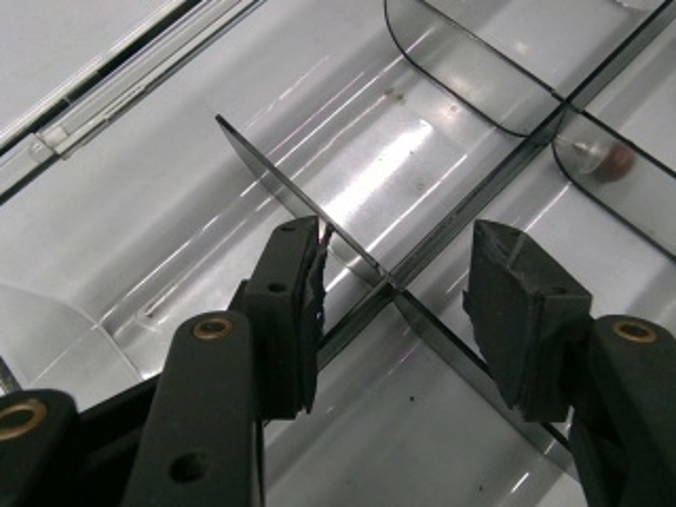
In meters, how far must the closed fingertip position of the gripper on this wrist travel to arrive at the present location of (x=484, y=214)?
0.029

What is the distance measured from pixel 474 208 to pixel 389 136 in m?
0.036

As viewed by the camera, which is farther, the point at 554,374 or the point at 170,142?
the point at 170,142

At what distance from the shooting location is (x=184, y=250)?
0.436ft

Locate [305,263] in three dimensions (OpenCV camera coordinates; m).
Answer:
(-0.005, 0.002, 0.077)

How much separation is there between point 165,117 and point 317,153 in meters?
0.053

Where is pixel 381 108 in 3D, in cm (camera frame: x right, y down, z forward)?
(1.3, -4.4, 13.9)

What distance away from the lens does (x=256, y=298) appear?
0.067 meters

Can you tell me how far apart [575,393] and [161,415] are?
51mm

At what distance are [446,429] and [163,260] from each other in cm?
8.9

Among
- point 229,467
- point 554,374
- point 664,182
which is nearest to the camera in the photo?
point 229,467

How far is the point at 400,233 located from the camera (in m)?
0.125

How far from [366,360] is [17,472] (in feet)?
0.266

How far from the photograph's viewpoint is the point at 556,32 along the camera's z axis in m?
0.139

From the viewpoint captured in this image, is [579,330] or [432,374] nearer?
[579,330]

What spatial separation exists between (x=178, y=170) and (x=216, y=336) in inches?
3.73

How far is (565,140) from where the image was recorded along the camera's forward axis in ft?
0.372

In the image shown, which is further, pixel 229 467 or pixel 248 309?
pixel 248 309

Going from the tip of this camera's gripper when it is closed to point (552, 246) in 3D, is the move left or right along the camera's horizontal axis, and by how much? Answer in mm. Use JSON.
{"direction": "right", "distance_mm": 40}

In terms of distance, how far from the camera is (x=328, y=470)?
109mm

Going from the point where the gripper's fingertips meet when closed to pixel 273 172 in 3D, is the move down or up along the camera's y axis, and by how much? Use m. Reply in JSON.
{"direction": "up", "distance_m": 0.021}

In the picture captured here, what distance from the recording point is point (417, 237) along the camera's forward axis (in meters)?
0.124

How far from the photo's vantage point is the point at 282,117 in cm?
14.3

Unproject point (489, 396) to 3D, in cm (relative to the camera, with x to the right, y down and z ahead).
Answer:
(3.6, 3.4, 10.7)

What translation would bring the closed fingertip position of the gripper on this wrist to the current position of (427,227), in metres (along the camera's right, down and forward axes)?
(0.008, -0.009, 0.014)

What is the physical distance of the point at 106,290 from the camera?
0.133 meters

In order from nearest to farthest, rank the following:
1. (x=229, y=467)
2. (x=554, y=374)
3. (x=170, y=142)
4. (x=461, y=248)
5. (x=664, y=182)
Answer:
(x=229, y=467), (x=554, y=374), (x=664, y=182), (x=461, y=248), (x=170, y=142)
